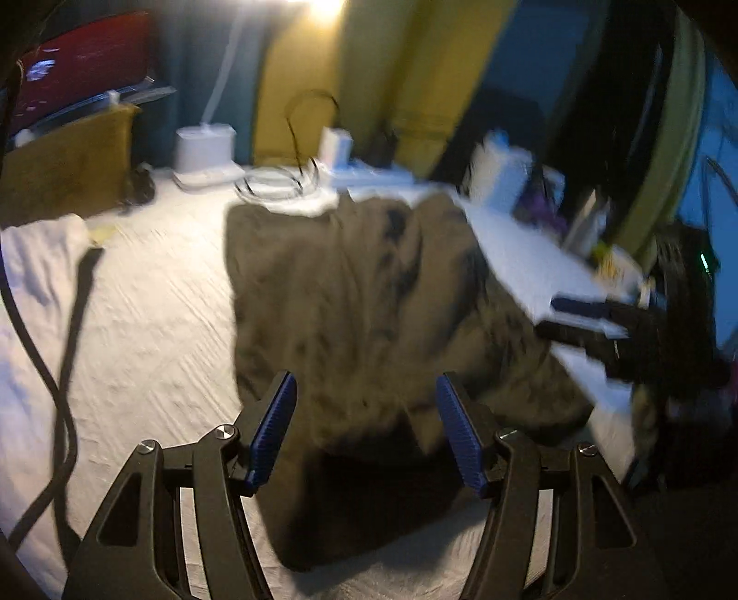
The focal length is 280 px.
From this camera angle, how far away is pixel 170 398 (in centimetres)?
13.3

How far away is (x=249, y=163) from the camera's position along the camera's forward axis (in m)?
0.40

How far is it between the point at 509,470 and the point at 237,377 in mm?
150

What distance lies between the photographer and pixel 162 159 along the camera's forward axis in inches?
12.31

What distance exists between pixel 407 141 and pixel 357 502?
1.752 ft

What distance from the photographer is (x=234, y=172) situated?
1.130 feet

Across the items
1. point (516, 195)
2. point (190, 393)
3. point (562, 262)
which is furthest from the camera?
point (516, 195)

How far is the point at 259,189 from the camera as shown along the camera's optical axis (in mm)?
338

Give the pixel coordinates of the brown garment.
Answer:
[360, 296]

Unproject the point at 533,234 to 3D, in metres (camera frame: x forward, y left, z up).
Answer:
(0.501, -0.348, 0.147)

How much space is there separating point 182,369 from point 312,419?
0.297ft

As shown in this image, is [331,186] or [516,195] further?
[516,195]

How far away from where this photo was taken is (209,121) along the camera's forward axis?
1.005 feet

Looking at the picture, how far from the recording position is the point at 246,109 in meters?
0.32

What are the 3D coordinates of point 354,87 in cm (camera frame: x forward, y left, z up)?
(34.9, 1.8, 34.4)

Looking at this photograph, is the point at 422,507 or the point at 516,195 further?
the point at 516,195

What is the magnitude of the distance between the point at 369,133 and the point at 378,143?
3.6 cm

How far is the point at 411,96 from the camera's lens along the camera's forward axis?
389 millimetres
